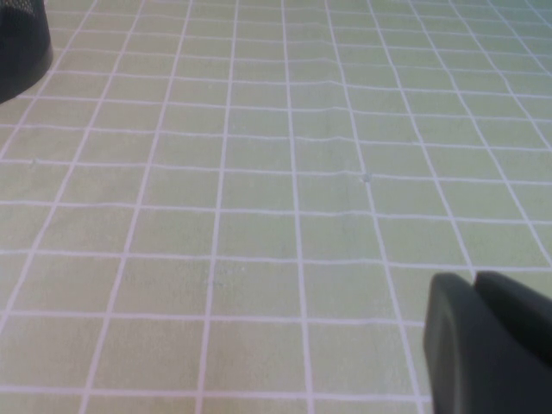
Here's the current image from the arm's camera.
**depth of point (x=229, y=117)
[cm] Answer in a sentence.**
It's 38.8 cm away.

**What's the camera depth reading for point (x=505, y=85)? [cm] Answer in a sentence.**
It's roughly 45.7 cm from the lens.

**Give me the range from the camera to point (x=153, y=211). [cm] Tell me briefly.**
Depth: 31.4 cm.

